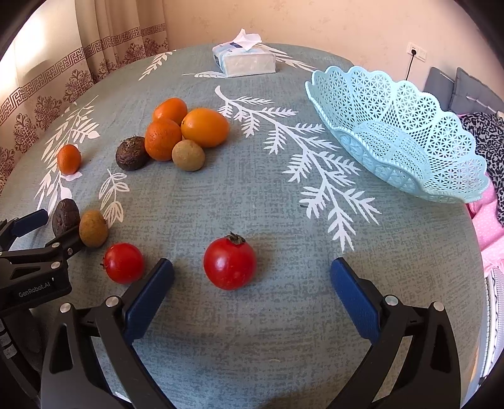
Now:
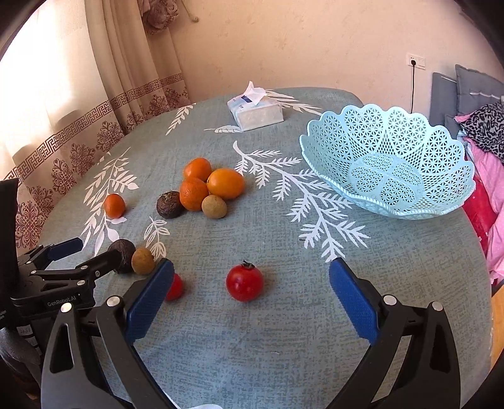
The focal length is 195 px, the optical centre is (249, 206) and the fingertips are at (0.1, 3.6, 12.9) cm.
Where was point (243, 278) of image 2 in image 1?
[230, 258]
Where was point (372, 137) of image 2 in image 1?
[378, 104]
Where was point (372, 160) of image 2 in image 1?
[377, 128]
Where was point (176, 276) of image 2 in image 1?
[135, 249]
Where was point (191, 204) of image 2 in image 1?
[158, 151]
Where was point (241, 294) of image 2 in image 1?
[227, 281]
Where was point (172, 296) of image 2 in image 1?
[130, 277]
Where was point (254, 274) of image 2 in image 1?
[244, 252]
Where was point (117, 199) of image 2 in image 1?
[72, 150]
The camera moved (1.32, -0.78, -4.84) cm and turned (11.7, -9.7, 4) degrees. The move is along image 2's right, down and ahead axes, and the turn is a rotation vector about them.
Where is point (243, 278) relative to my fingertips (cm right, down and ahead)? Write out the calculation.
Match in image 1: (230, 258)
Lens distortion: small
Corrected for the turn = (230, 258) rotated by (-11.7, 9.7, -4) degrees = (268, 304)
Disparity in y = 304 − 278 = 26 px
Pixels from centre = 304 − 206 = 98 px
Depth = (focal length × move down − pixels from centre × move ahead) ÷ disparity = (195 × (-0.78) − 98 × (-4.84)) ÷ 26 = (-152.1 − (-474.32)) ÷ 26 = 322.22 ÷ 26 = 12.4 cm
Right of the camera ≈ -0.4 cm
Down from the camera ≈ 4.8 cm
From the fingertips = (right, down, depth) − fingertips = (-0.4, 4.8, 12.4) − (0.1, 3.6, 12.9) = (-0.5, 1.2, -0.5) cm
Would closing now pinch that exact spot? yes
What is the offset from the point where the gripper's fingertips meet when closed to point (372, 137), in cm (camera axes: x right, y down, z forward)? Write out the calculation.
Match in image 1: (378, 104)
Lens distortion: too large to triangulate
Depth by eye ≈ 23.2 cm
Right of the camera ≈ 18.2 cm
Down from the camera ≈ -10.3 cm
From the fingertips = (right, down, depth) − fingertips = (18.2, -10.3, 23.2) − (0.1, 3.6, 12.9) = (18.1, -13.9, 10.3) cm
Would closing now pinch that exact spot? no
